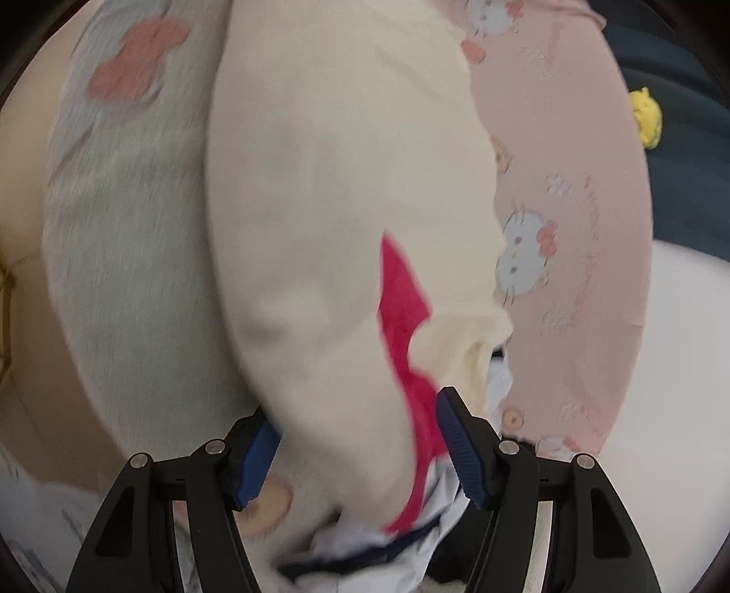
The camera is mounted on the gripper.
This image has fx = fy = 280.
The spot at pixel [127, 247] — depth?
0.061 meters
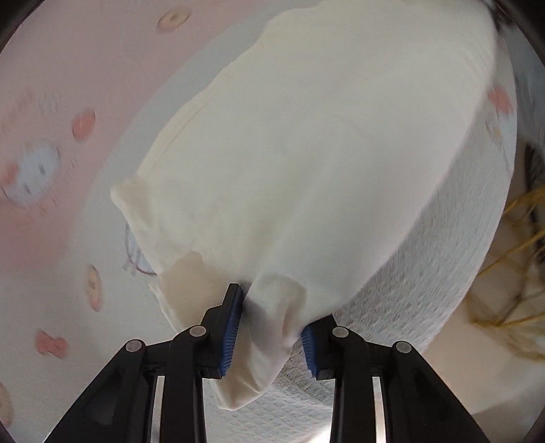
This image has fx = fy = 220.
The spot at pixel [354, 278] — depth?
0.099 meters
